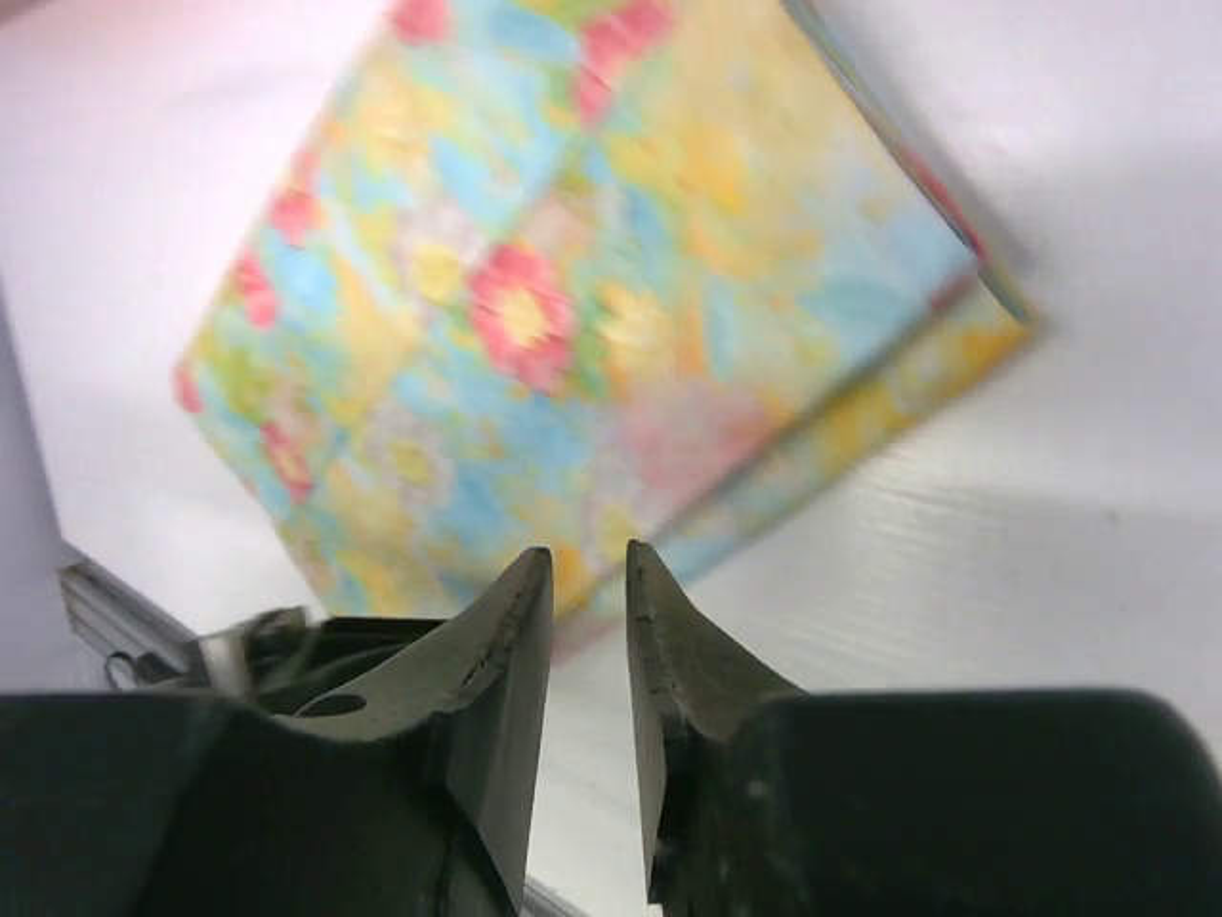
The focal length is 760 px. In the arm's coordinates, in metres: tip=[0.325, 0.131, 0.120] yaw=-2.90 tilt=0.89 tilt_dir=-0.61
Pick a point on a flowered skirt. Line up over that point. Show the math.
Flowered skirt: pixel (573, 287)
Going straight down, the gripper lands at: (791, 470)
Error right in the picture ≈ -0.075 m
Error up in the picture ≈ 0.051 m
Picture right, in the arm's axes = (cos(yaw), sin(yaw)) = (cos(-2.90), sin(-2.90)) = (-0.971, -0.239)
Picture up, in the arm's axes = (-sin(yaw), cos(yaw)) = (0.239, -0.971)
Move = error right × picture right + error up × picture up = -0.075 × (-0.971, -0.239) + 0.051 × (0.239, -0.971) = (0.085, -0.032) m
Target = tip + move = (0.325, 0.131) + (0.085, -0.032) = (0.410, 0.099) m
Length of the move = √(0.085² + (-0.032)²) = 0.091 m
Lined up before moving (within 0.02 m)? 0.091 ≥ 0.02, so no
